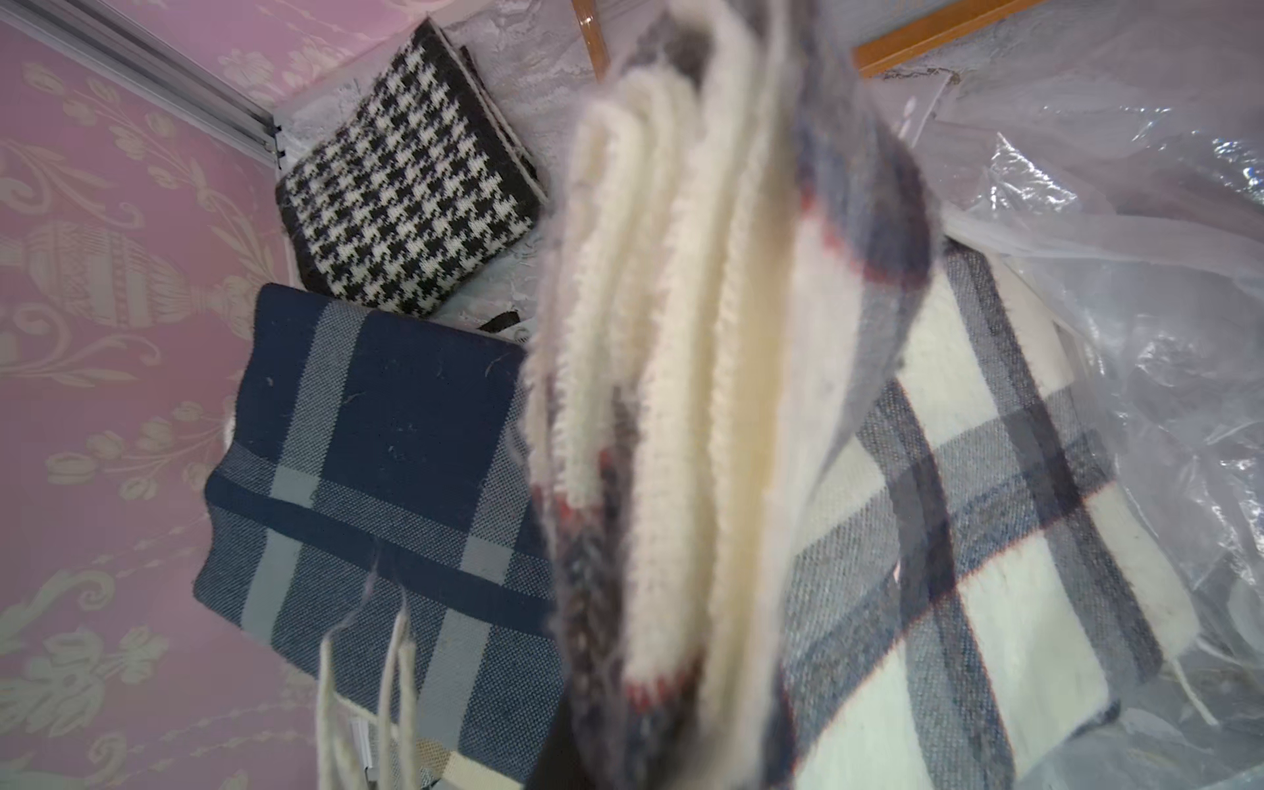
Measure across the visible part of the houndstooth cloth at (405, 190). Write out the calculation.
Physical span ≈ 17.6 cm
Opposite edges: (341, 127), (480, 265)
Span in the image = √((480 − 341)² + (265 − 127)²) = 196 px
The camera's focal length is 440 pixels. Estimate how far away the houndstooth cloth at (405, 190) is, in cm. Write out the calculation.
Depth = focal length × physical span / span in the image = 440 × 17.6 / 196 = 39.5 cm
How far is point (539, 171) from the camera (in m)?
0.38
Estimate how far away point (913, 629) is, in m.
0.17
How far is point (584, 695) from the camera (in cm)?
6.7
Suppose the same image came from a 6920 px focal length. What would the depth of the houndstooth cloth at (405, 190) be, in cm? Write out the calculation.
Depth = focal length × physical span / span in the image = 6920 × 17.6 / 196 = 621.4 cm
